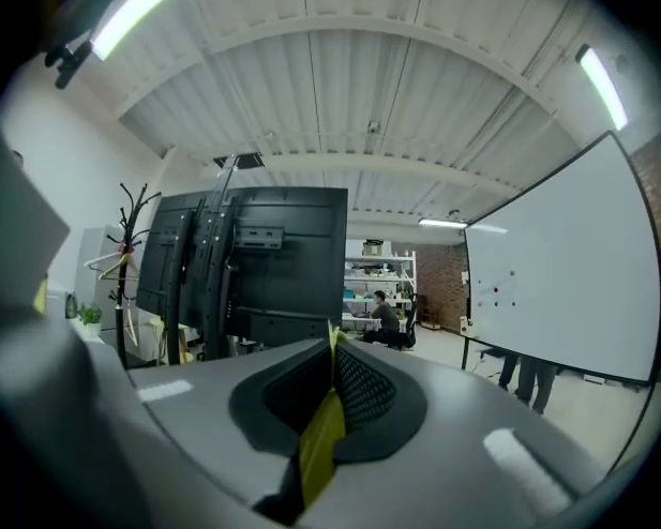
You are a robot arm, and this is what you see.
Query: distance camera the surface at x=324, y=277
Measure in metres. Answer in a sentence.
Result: From the viewpoint of this photo, the surface at x=324, y=277 is 0.620 metres away.
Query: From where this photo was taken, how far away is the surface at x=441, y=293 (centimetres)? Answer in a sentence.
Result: From where the picture was taken, the surface at x=441, y=293 is about 403.7 centimetres away.
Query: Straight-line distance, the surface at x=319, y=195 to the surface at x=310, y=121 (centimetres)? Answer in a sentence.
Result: Going straight from the surface at x=319, y=195 to the surface at x=310, y=121 covers 138.9 centimetres.
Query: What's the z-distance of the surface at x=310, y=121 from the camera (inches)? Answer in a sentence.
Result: The range from the camera to the surface at x=310, y=121 is 53.9 inches.
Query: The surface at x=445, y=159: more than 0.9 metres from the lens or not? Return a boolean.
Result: true
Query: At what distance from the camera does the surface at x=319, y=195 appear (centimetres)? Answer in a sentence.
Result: From where the picture was taken, the surface at x=319, y=195 is about 69.6 centimetres away.
